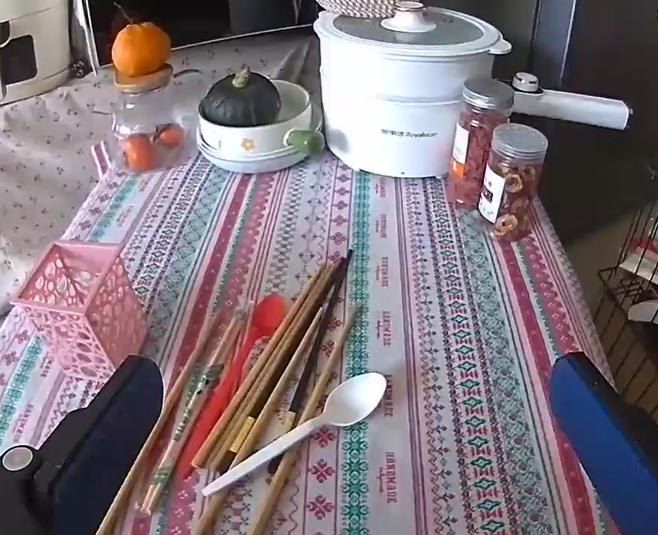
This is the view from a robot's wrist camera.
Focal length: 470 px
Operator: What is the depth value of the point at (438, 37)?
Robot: Approx. 48.0 cm.
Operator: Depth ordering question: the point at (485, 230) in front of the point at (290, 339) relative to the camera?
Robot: No.
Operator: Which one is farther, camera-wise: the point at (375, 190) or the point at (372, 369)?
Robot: The point at (375, 190).
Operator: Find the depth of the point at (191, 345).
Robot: Approx. 39.6 cm.
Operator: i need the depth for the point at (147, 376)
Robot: Approx. 10.4 cm.
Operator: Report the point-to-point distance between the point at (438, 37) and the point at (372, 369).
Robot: Approx. 37.5 cm.
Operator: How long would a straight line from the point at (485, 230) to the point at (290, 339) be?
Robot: Approx. 25.6 cm.
